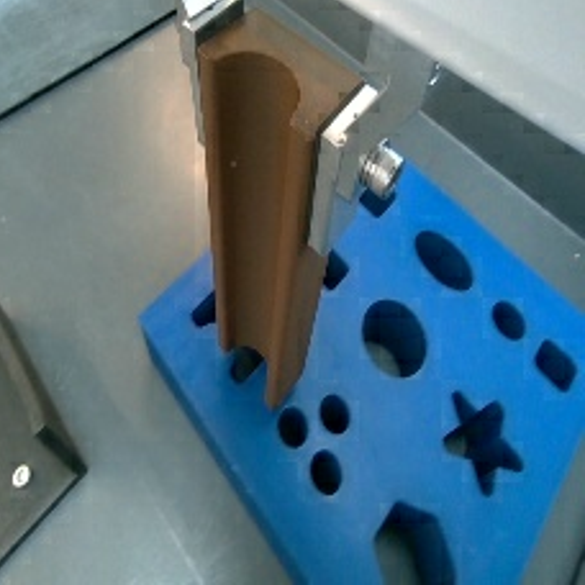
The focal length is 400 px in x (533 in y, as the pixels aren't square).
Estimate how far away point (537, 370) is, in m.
0.250
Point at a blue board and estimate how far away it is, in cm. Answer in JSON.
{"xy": [432, 457], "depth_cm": 22.5}
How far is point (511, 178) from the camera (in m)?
0.383
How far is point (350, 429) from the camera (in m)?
0.231
